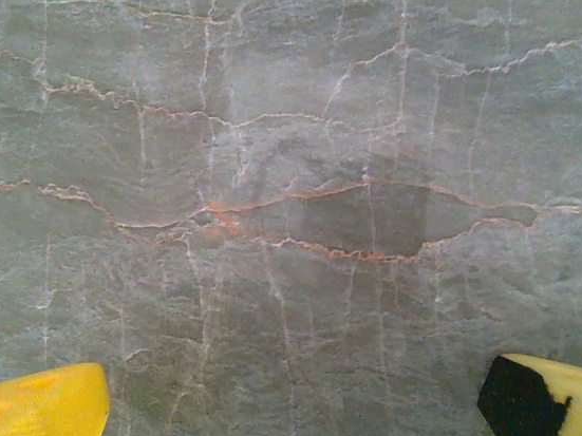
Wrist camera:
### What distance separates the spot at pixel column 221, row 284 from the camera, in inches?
3.9 inches

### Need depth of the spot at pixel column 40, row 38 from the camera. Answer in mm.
107 millimetres

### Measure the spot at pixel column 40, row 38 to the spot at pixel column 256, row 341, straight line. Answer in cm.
9.5 centimetres

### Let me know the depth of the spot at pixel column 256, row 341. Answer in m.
0.099 metres

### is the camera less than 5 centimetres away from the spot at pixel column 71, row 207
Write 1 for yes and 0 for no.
0

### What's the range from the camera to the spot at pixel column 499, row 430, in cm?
9.1 centimetres

